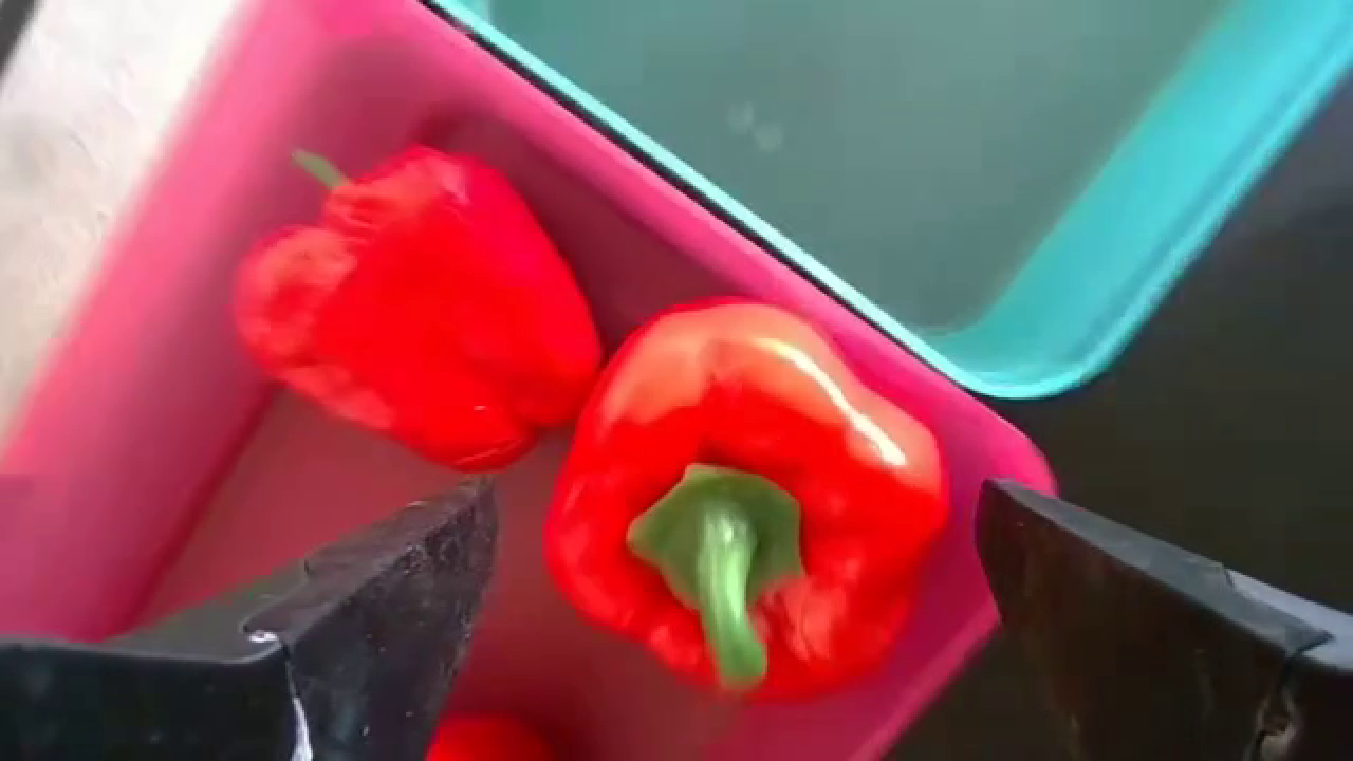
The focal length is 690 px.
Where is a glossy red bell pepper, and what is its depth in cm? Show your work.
Pixel: (740, 497)
Edges: (582, 417), (919, 585)
Size in pixels = √((919 - 582)² + (585 - 417)²) = 377 px
Physical size ≈ 6.0 cm
Depth = focal length · physical size / size in pixels = 690 · 6.0 / 377 = 11.0 cm
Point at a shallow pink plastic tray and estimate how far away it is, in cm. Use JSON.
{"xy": [127, 318], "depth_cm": 16.3}
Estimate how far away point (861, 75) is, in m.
0.175
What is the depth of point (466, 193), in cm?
13.7
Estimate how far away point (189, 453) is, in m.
0.199
